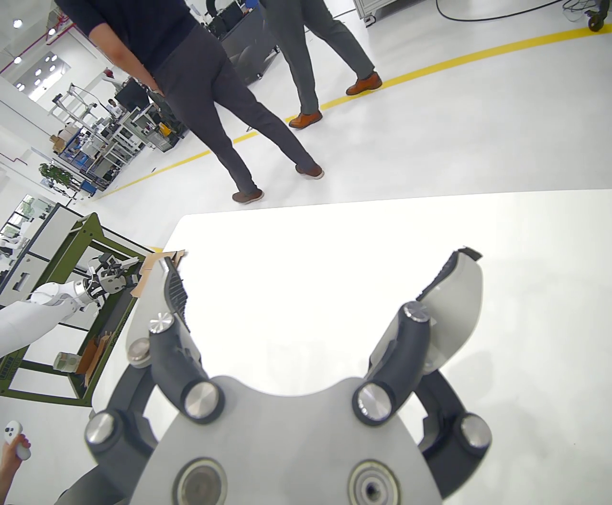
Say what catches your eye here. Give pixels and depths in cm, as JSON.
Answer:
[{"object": "green rack", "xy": [68, 250], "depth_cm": 76.8}]

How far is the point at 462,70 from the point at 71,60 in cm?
709.2

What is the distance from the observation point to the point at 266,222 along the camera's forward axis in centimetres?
52.8

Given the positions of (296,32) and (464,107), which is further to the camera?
(296,32)

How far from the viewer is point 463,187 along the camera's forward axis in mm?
935

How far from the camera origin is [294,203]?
4.919ft

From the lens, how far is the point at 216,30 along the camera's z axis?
258.6 centimetres

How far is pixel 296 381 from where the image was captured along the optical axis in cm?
31.0

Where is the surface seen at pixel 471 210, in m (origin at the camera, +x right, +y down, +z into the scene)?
(0.227, -0.035, 0.287)

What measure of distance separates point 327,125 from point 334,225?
164.2 centimetres

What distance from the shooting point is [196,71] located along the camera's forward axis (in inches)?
39.08

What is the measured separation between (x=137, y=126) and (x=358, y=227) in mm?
4022

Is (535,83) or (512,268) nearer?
(512,268)

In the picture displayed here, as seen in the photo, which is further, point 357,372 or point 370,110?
point 370,110

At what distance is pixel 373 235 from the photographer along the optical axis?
356 mm

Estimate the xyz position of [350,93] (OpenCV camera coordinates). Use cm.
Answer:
(41.0, -115.7, 178.9)

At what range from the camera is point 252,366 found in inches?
14.17

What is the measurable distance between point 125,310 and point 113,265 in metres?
0.504
